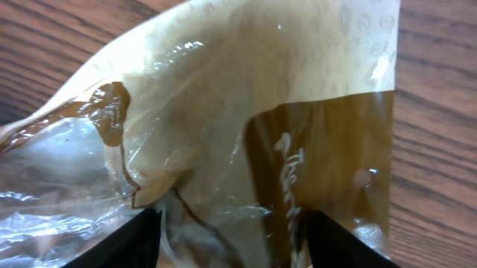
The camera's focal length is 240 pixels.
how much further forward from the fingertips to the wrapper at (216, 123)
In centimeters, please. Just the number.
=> 1.5
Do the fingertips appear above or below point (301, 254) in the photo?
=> Above.
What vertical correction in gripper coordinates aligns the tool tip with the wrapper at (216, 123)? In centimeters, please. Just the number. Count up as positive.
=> 3.6
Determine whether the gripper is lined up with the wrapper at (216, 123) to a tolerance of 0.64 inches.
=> No.
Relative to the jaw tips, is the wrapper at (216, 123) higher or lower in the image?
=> Higher.
